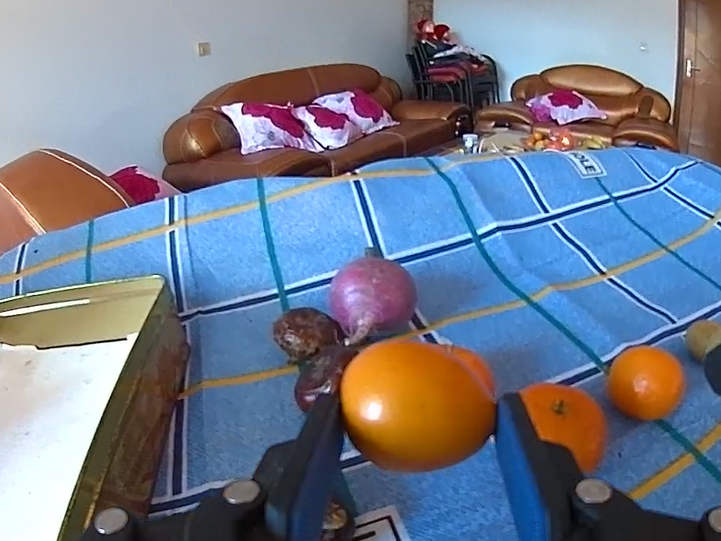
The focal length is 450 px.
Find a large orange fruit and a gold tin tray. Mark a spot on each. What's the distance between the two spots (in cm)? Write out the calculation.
Large orange fruit: pixel (417, 409), depth: about 10.3 cm
Gold tin tray: pixel (117, 476), depth: about 14.4 cm
Gap in the image plane: about 13.2 cm
Depth gap = 14.4 - 10.3 = 4.1 cm
Total distance = sqrt(gap in the image plane^2 + depth gap^2) = sqrt(13.2^2 + 4.1^2) = 13.8 cm
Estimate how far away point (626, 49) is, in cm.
326.8
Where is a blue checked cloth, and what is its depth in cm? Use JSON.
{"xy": [544, 262], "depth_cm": 34.4}
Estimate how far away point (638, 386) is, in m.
0.195
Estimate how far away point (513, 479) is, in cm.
9.3
